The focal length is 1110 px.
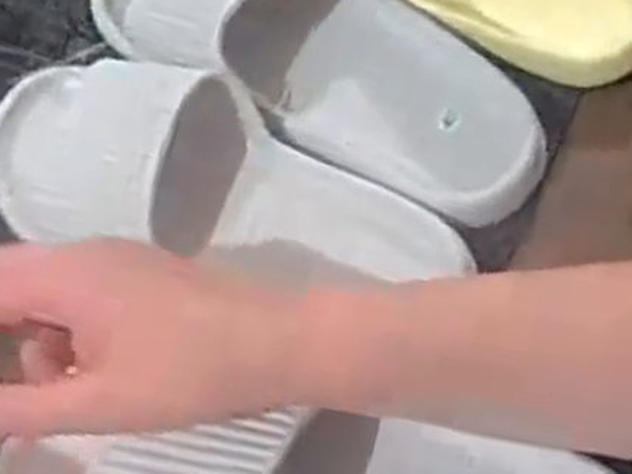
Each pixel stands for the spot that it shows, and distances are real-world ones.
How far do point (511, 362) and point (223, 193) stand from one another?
6.98 inches

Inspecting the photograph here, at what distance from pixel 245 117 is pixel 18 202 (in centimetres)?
11.9

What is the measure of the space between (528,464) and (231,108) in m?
0.218

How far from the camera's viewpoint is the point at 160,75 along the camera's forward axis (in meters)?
0.559

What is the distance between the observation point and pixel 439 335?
43.8 cm

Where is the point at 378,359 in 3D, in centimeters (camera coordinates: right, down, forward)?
(2.5, 4.8, 43.3)

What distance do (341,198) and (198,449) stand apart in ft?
0.484

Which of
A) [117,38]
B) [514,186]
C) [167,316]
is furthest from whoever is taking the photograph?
[117,38]

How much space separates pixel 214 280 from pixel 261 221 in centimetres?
10.6

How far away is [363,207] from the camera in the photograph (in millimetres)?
533

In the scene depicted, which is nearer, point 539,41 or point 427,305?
point 427,305

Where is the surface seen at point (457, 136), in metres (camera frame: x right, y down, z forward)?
(0.071, -0.050, 0.550)

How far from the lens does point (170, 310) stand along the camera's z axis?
0.417 meters

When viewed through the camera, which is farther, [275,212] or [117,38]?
[117,38]

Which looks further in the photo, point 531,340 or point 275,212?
point 275,212

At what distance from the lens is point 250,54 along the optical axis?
56.5 cm

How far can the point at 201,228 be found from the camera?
1.783 feet

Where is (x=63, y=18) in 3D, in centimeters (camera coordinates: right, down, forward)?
(-14.7, -12.9, 66.0)

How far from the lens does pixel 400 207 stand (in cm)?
52.9

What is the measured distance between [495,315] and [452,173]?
0.377 ft

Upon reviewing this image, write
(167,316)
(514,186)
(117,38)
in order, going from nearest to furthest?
(167,316)
(514,186)
(117,38)

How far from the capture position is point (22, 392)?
415mm

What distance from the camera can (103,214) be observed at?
20.56 inches
